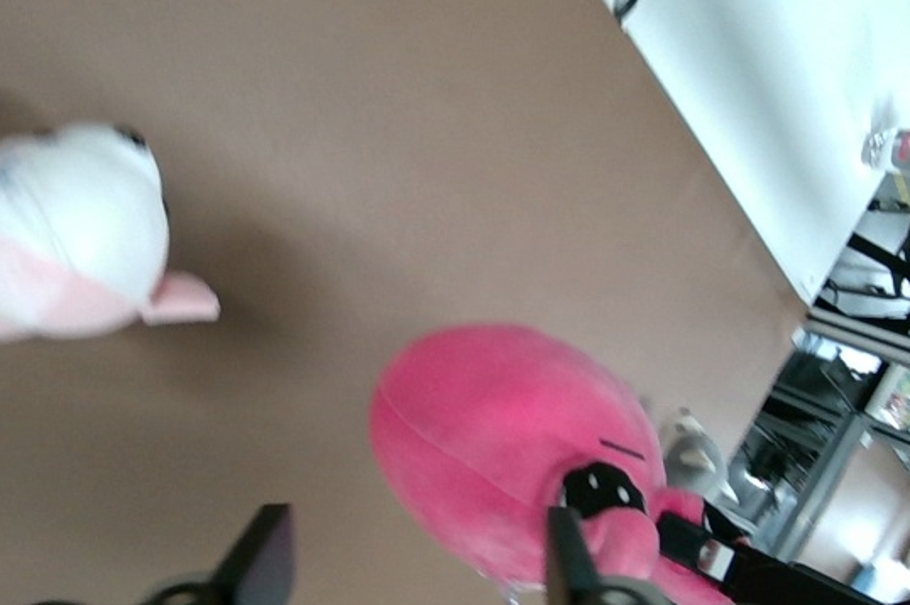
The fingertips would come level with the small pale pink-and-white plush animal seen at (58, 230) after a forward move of 14.5 centimetres.
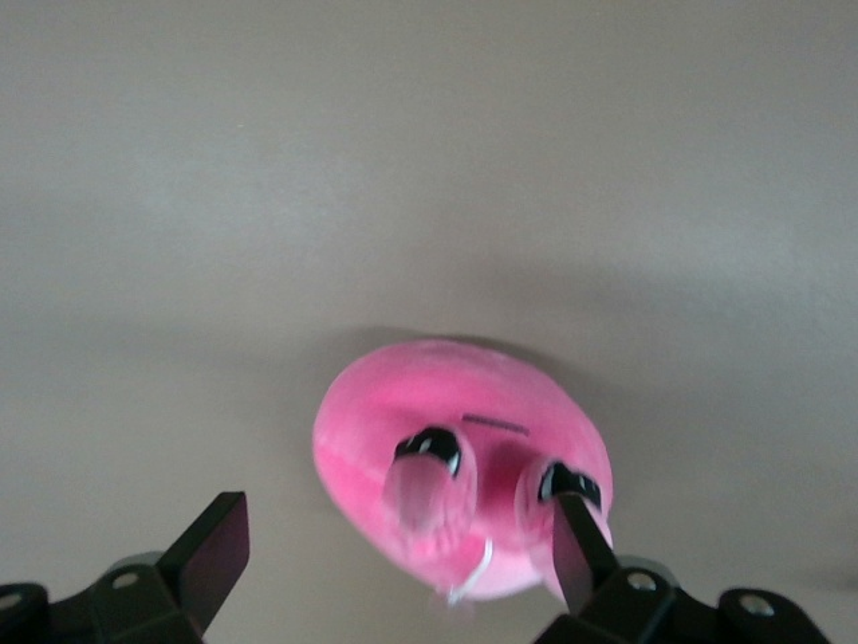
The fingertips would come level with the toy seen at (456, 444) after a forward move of 7.5 centimetres.
